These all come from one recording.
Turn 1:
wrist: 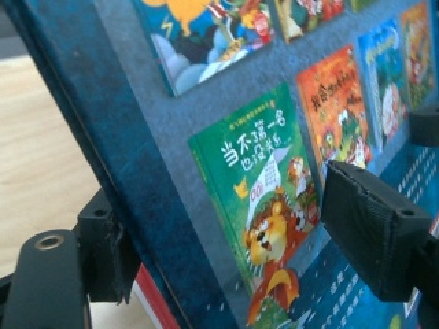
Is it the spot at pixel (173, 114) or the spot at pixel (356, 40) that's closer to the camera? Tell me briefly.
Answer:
Looks like the spot at pixel (173, 114).
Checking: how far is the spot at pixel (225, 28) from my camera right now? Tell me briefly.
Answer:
It's 7.9 centimeters away.
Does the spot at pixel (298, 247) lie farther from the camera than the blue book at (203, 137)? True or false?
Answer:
true
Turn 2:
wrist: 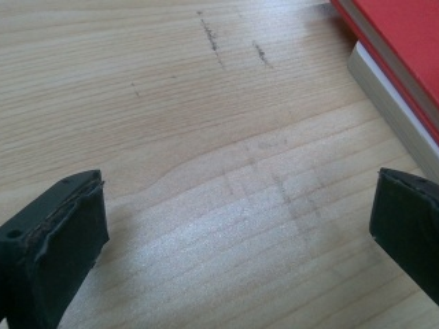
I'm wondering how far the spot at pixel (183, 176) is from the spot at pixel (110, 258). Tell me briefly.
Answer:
Looks like 4.0 centimeters.
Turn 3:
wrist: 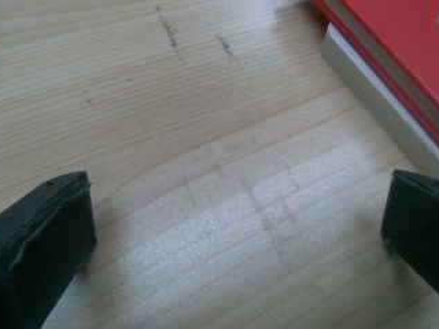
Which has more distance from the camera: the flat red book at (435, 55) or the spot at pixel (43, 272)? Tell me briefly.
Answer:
The flat red book at (435, 55) is the farther one.
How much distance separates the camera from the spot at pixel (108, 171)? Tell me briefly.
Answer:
That's 10.5 centimeters.
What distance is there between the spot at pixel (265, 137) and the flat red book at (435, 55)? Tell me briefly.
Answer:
About 6.3 centimeters apart.
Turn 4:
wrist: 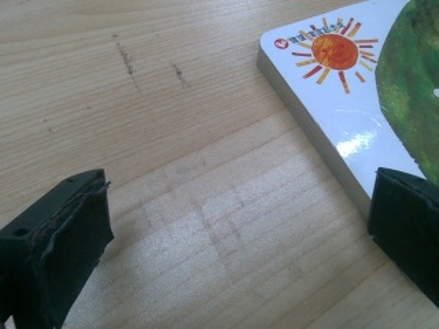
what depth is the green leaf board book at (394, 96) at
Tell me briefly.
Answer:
It's 13.2 centimeters away.
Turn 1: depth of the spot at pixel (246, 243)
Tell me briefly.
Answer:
Looks like 8.6 centimeters.
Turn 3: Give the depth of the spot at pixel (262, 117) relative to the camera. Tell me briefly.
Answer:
About 11.8 centimeters from the camera.
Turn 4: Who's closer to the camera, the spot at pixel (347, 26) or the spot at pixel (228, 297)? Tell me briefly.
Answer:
The spot at pixel (228, 297) is nearer.
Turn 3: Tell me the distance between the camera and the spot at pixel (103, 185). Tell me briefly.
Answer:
Looks like 10.3 centimeters.
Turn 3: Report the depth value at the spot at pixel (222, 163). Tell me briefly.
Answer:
10.8 centimeters from the camera.
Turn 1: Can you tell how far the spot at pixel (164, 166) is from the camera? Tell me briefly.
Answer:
I'd estimate 7.0 centimeters.
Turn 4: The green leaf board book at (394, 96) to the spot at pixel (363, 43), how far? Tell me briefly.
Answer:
approx 3.2 centimeters
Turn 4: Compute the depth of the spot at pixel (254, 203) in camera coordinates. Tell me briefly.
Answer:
11.8 centimeters.
